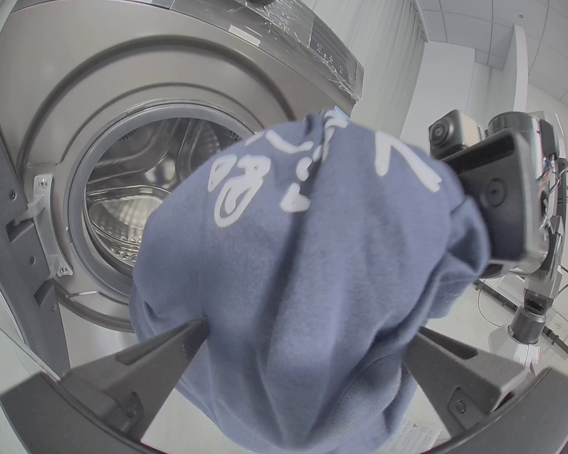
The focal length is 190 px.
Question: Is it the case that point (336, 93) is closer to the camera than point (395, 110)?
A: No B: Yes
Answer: B: Yes

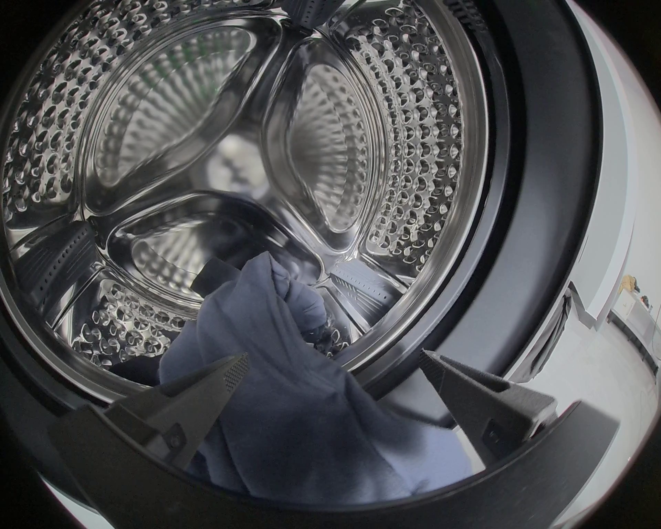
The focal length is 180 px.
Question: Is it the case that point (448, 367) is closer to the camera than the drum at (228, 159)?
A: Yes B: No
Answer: A: Yes

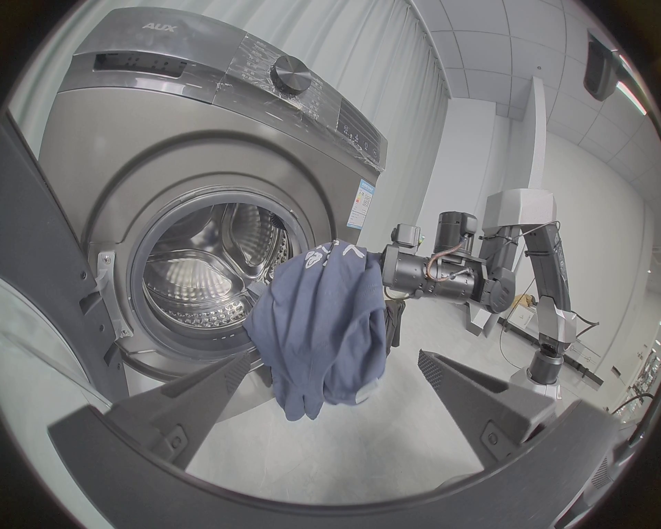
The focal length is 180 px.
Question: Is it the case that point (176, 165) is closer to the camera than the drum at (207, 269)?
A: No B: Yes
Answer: B: Yes

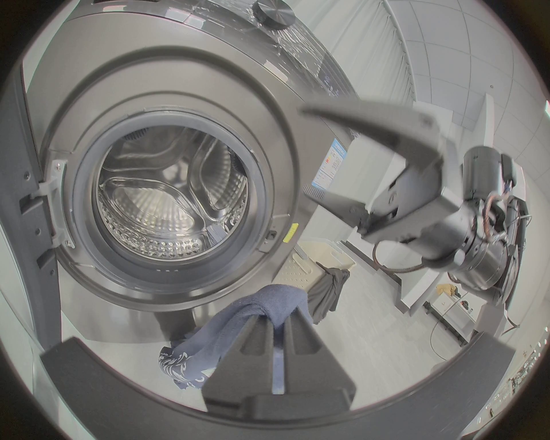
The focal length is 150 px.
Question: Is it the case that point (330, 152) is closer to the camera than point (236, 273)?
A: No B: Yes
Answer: B: Yes

